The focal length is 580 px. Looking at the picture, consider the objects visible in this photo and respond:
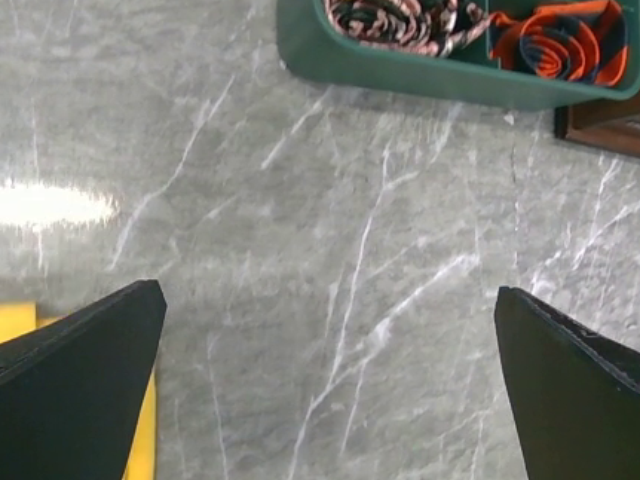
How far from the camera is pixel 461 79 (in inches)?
13.07

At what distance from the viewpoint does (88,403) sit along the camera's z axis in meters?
0.112

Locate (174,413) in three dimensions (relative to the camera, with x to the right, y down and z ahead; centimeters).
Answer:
(-8.1, 9.7, 33.1)

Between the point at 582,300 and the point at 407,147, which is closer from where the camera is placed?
the point at 407,147

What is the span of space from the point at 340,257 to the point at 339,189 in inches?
1.72

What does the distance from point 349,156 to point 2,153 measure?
0.196 m

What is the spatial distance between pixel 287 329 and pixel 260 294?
1.06 inches

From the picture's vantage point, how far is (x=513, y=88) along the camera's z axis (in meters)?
0.347

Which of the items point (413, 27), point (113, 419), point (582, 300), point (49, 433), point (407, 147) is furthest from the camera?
point (582, 300)

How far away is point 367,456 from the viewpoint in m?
0.375

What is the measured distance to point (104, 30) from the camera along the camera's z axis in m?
0.323

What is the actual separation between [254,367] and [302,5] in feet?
0.675

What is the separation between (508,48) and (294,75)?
138 millimetres

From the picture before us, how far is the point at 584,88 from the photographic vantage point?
1.127 feet

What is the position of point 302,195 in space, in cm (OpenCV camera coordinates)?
(-1.1, -2.8, 36.4)

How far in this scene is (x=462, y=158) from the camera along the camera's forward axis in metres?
0.410

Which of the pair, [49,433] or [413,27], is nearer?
[49,433]

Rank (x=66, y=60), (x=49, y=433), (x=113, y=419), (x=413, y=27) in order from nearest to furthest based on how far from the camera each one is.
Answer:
(x=49, y=433)
(x=113, y=419)
(x=66, y=60)
(x=413, y=27)

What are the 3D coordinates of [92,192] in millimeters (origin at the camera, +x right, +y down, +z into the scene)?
(-122, -26, 319)

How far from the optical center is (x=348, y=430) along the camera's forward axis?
0.371 metres

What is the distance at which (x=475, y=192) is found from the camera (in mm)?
413

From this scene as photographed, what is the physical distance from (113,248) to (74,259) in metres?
0.020
